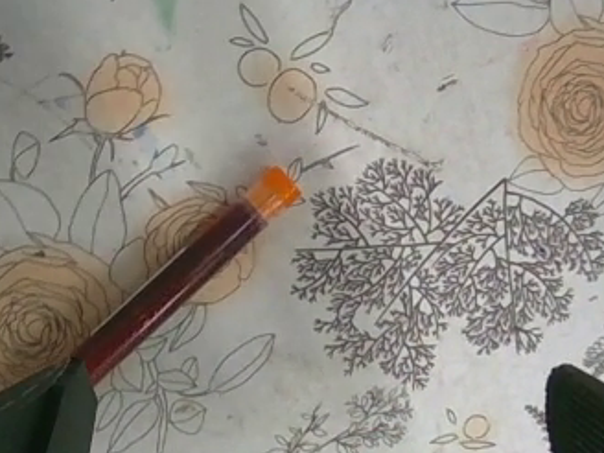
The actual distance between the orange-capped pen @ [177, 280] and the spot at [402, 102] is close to 6.9 centimeters.
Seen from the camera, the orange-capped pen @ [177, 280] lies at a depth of 18.2 centimeters.
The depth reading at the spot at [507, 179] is 20.3 centimeters.
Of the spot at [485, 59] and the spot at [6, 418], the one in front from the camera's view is the spot at [6, 418].
